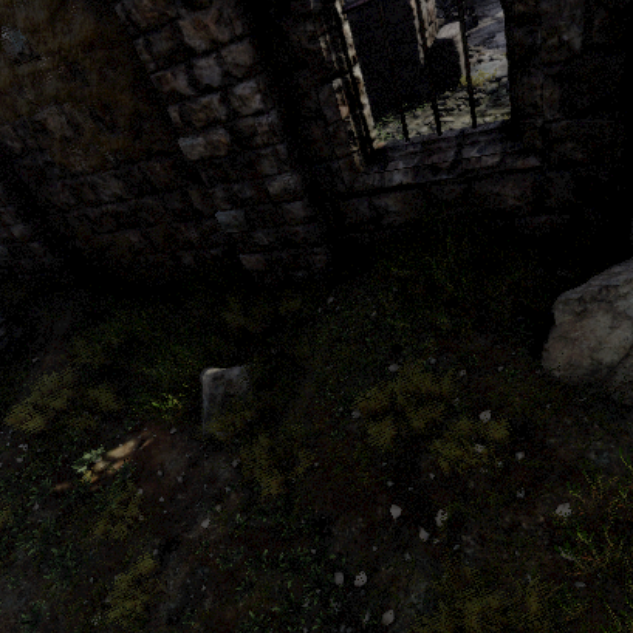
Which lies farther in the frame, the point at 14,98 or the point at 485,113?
the point at 485,113

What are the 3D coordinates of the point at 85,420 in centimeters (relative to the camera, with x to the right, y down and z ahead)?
(-318, 147, 665)

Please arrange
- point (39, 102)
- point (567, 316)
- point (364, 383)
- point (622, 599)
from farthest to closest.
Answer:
point (39, 102) > point (364, 383) > point (567, 316) > point (622, 599)

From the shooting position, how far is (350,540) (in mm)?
4201

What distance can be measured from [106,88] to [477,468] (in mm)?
6093

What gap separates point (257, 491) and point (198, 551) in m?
0.85

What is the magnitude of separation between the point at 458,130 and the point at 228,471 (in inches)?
176

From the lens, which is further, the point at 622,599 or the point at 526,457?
the point at 526,457

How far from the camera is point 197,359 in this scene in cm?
718

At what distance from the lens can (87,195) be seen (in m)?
7.91

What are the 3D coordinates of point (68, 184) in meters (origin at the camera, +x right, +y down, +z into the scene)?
(-3.81, -1.94, 7.90)

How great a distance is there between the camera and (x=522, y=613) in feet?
9.57

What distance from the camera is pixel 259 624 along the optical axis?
4057mm

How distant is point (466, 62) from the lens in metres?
5.10

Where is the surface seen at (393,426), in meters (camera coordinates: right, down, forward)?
(0.71, 1.04, 4.46)

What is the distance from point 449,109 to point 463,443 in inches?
266

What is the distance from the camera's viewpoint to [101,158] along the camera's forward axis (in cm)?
725

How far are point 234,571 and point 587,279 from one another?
4.45m

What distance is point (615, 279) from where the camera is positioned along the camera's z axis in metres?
4.20

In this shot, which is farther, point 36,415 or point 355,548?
point 36,415

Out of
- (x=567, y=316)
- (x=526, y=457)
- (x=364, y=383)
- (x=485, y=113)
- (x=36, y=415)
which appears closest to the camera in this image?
(x=526, y=457)

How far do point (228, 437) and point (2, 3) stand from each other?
5.64 metres

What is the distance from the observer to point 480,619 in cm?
315
